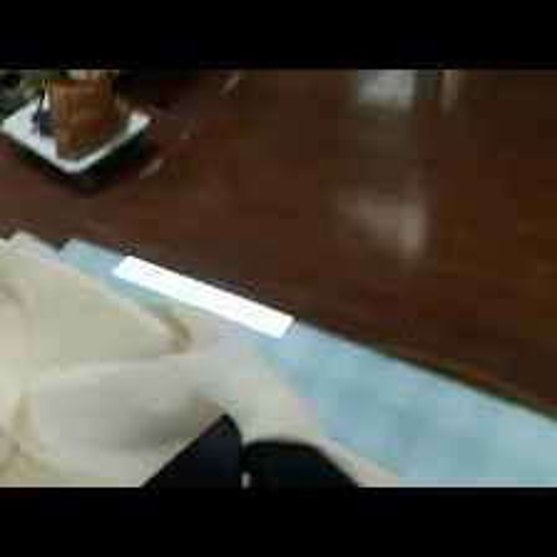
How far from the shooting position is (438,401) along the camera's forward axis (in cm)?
70.5

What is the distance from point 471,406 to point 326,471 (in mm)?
615

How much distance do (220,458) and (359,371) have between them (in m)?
0.63

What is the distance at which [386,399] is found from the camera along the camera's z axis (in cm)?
72.3

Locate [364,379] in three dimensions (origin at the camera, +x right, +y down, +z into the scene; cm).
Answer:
(16.0, 9.1, 74.4)

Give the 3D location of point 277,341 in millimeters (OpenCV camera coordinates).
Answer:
(50, 46, 808)

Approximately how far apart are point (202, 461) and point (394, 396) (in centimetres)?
61.7

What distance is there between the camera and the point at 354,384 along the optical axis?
743 millimetres

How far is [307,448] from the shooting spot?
156 millimetres

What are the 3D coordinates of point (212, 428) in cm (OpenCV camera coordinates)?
(-0.9, 3.5, 16.8)

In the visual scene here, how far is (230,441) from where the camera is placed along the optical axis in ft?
0.52

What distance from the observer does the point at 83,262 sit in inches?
38.97

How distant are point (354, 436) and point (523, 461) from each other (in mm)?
188

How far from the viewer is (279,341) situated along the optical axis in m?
0.81

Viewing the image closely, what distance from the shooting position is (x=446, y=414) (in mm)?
695

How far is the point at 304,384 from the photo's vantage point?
2.480 feet

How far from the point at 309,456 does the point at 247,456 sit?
38 mm

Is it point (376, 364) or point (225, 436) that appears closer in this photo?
point (225, 436)

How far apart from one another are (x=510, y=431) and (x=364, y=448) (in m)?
0.17
